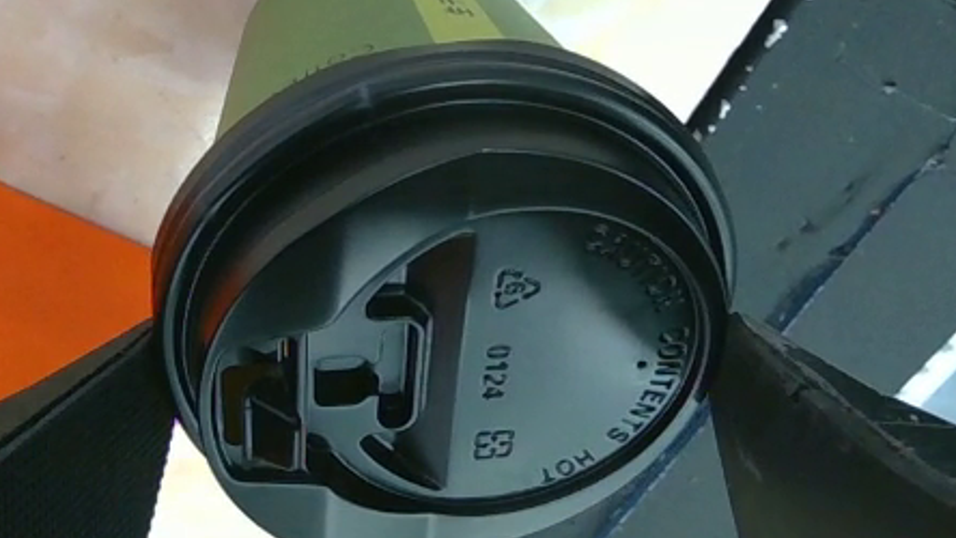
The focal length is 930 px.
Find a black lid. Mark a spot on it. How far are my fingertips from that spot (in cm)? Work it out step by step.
Where the fingertips would meet: at (443, 338), depth ≈ 14.9 cm
Black lid: at (444, 239), depth ≈ 11.2 cm
Ahead = object depth - fingertip depth = 11.2 - 14.9 = -3.7 cm
Right of the fingertips ≈ 0.0 cm
Down from the fingertips ≈ -1.7 cm
Straight-line distance = sqrt(ahead^2 + right^2 + down^2) = sqrt((-3.7)^2 + 0.0^2 + (-1.7)^2) = 4.1 cm
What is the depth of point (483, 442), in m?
0.131
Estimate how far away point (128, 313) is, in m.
0.240
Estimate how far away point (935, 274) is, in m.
0.281
